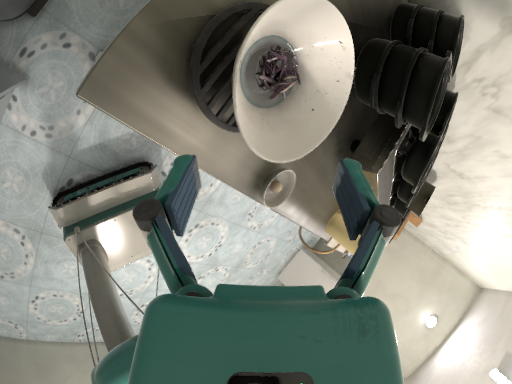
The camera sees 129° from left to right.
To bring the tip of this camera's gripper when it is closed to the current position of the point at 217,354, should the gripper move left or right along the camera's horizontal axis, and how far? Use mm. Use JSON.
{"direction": "left", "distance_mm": 16}

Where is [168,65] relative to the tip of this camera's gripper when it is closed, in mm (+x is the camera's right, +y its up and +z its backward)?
(-102, 127, -72)

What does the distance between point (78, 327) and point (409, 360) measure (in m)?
4.069

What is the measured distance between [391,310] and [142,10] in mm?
3776

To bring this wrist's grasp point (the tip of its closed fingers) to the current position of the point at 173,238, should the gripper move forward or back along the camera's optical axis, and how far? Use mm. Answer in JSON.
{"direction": "back", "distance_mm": 50}

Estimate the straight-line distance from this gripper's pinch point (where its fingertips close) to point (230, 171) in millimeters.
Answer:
229

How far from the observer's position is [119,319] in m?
0.579

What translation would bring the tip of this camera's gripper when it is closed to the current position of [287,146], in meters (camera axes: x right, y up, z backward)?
(0.031, 0.045, -0.135)

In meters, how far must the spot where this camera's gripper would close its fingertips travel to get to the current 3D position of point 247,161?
0.240

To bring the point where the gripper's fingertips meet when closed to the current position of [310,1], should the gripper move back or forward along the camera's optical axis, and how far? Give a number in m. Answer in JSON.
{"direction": "forward", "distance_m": 0.024}

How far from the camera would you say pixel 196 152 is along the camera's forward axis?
297mm

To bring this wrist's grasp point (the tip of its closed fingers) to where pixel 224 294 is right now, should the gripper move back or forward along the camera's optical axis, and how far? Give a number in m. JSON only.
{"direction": "back", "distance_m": 0.077}

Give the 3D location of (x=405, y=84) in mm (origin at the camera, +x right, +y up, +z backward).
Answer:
(285, 205, -336)

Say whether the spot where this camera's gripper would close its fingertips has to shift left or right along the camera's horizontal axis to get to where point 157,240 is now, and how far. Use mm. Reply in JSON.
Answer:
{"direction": "left", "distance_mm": 49}

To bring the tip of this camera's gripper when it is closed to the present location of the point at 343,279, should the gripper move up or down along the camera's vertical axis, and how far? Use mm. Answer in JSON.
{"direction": "down", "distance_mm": 44}

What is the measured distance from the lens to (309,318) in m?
0.049

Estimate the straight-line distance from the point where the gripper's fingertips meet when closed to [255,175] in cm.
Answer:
26.9

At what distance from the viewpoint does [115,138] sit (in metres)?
0.871

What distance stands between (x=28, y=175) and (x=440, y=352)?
4.357 meters

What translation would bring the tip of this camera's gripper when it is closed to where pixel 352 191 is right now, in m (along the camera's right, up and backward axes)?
(0.042, -0.009, 0.026)
